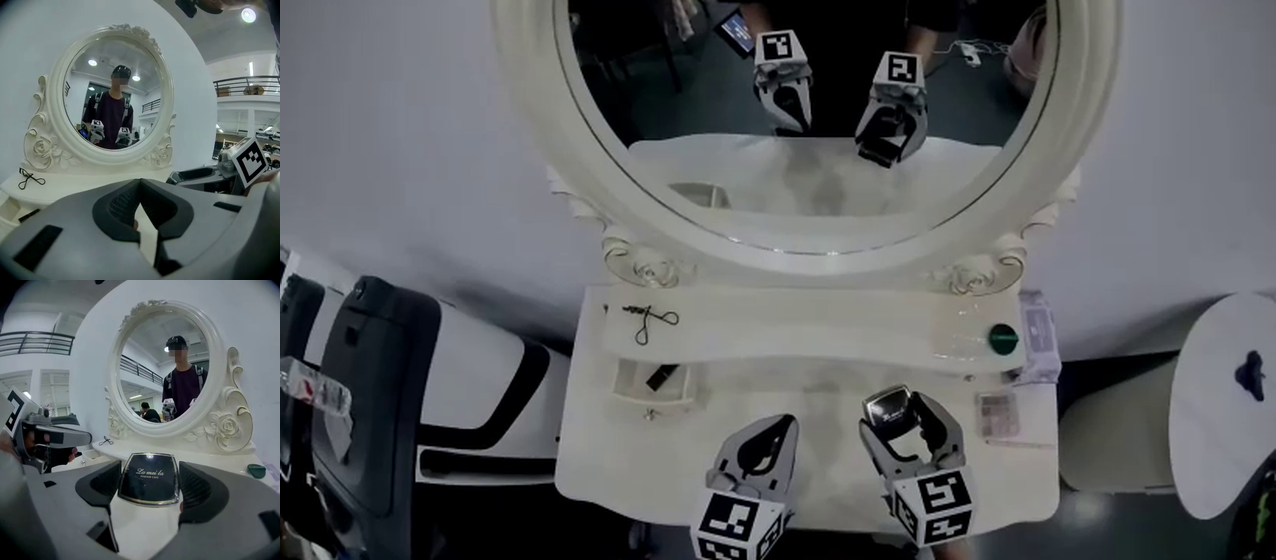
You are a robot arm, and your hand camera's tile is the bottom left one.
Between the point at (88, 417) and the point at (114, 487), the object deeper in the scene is the point at (88, 417).
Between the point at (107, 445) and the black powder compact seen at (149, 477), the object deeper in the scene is the point at (107, 445).
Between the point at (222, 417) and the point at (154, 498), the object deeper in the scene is the point at (222, 417).
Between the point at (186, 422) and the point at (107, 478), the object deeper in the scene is the point at (186, 422).
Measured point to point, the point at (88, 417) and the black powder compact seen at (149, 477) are 999 mm apart.
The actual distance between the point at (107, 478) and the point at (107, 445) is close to 395 mm.
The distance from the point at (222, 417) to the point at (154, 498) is 251 mm.
